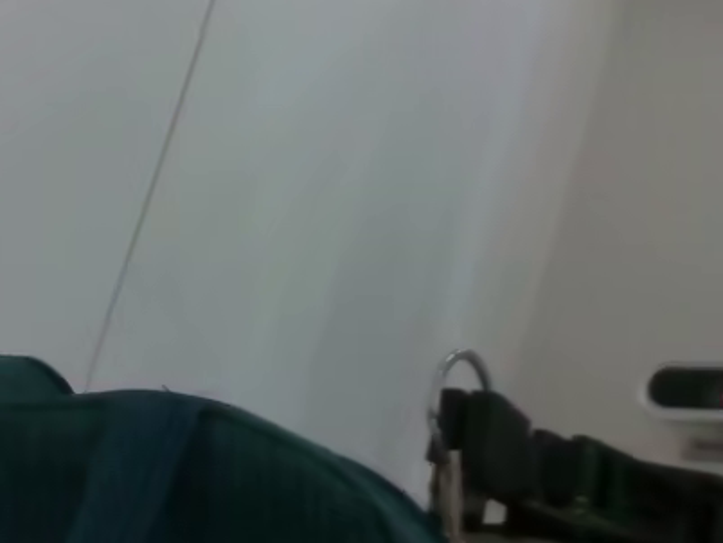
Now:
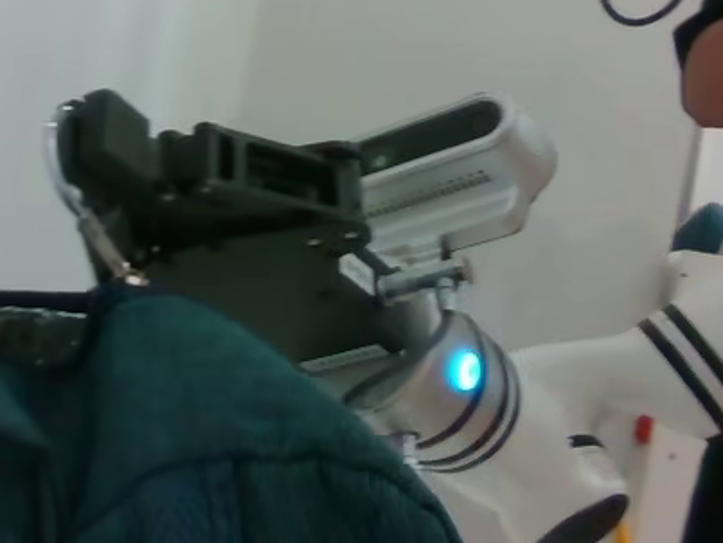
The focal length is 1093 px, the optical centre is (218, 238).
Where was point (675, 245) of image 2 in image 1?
out of view
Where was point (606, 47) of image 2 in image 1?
out of view
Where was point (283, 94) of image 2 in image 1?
[582, 329]
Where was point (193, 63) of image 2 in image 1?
[492, 292]
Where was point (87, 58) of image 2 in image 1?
[395, 281]
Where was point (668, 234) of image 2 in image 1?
out of view
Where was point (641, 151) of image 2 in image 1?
out of view
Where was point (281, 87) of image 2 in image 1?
[580, 322]
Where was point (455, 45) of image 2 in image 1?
out of view
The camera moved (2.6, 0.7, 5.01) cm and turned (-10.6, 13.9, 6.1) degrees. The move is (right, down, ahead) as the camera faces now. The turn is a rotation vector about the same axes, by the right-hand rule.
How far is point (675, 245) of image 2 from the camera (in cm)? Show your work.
Same point in image 1: out of view, so can't triangulate
Depth ~ 147.3 cm
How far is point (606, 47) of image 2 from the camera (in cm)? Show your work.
Same point in image 1: out of view, so can't triangulate
Depth ~ 146.9 cm
